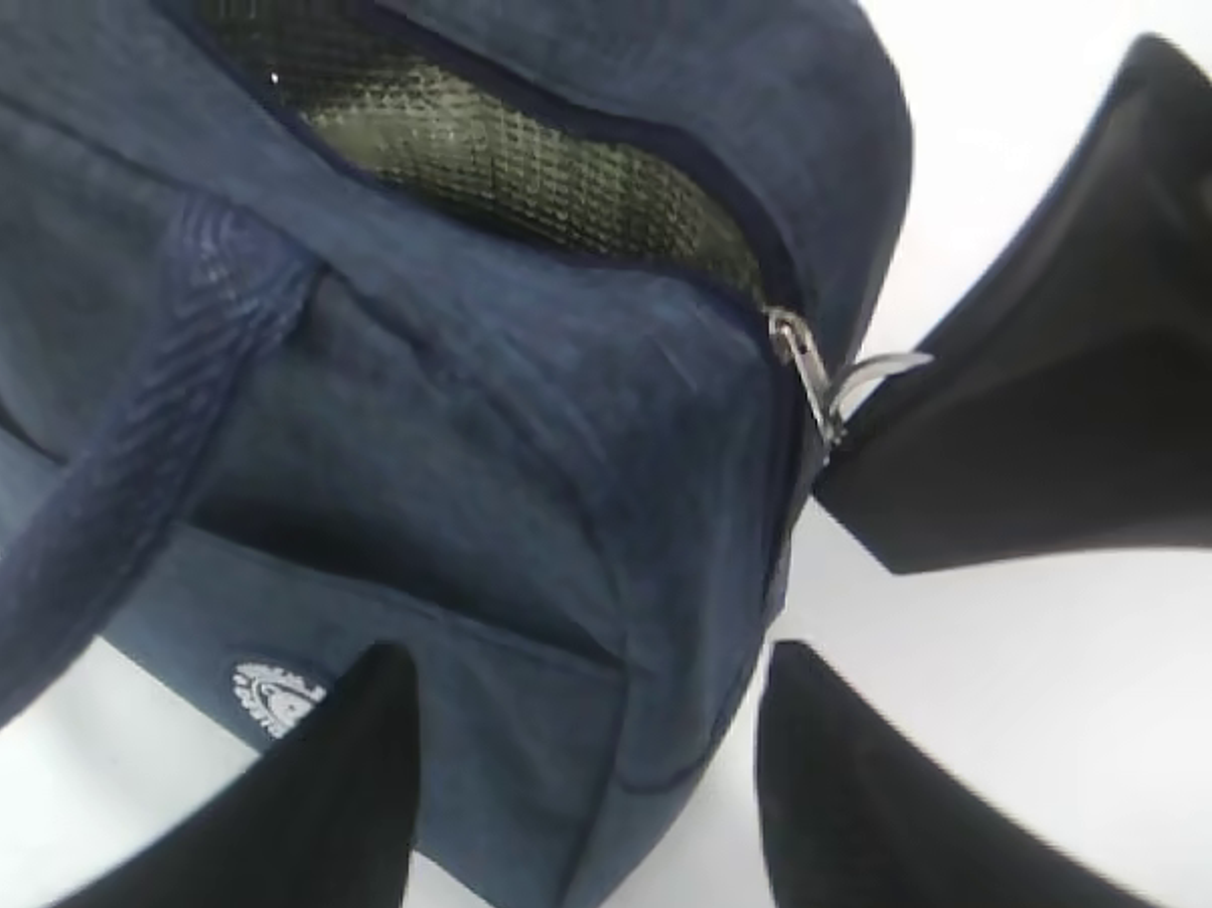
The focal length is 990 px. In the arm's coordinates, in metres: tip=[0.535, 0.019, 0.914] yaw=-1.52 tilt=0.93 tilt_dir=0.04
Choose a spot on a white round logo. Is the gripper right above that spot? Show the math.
White round logo: at (276, 699)
Spot straight below the gripper: (570, 838)
Offset right in the image ≈ -0.060 m
Offset up in the image ≈ 0.027 m
Image right, in the arm's axes = (cos(yaw), sin(yaw)) = (cos(-1.52), sin(-1.52)) = (0.051, -0.999)
Image up, in the arm's axes = (-sin(yaw), cos(yaw)) = (0.999, 0.051)
Move = offset right * image right + offset up * image up = -0.060 * (0.051, -0.999) + 0.027 * (0.999, 0.051) = (0.024, 0.061) m
Goal = tip + move = (0.535, 0.019) + (0.024, 0.061) = (0.559, 0.080) m
Length of the move = sqrt(0.024^2 + 0.061^2) = 0.066 m
Lined up (within 0.02 m)? 0.066 >= 0.02, so no
